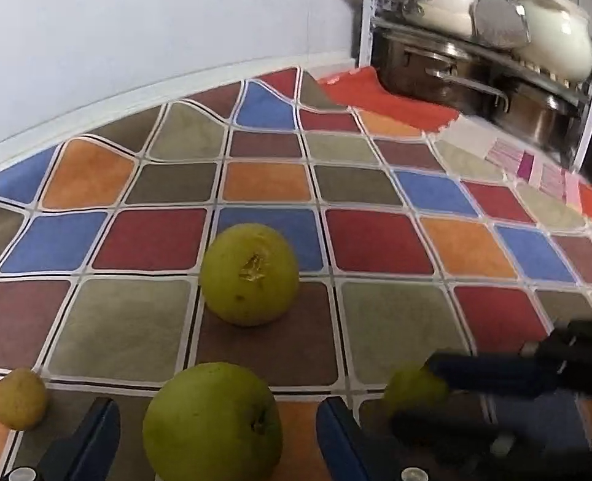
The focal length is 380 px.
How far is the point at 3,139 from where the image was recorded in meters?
0.24

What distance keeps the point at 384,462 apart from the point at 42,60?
1.154ft

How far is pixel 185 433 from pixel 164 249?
0.15m

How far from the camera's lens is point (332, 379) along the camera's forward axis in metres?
0.17

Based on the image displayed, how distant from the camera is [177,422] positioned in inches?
3.92

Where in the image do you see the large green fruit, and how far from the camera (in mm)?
(212, 430), 99 mm

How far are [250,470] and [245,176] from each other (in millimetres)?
248

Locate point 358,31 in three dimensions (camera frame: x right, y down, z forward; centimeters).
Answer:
(13.2, -38.6, 61.5)

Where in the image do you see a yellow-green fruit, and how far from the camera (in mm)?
[249, 274], 161 mm

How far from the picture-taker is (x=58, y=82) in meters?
0.26

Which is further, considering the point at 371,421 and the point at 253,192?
the point at 253,192

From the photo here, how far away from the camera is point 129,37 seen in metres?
0.30

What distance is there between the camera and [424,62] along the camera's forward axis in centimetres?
53.0

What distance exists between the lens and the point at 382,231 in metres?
0.27

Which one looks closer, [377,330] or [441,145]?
[377,330]

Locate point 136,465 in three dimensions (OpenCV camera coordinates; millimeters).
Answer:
(-61, 89, 121)

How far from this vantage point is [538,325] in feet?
0.69

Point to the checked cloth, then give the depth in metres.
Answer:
[377,241], 0.257 metres

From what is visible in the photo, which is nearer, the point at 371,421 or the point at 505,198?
the point at 371,421

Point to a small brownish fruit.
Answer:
(18, 398)

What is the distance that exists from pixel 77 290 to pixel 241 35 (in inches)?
14.40
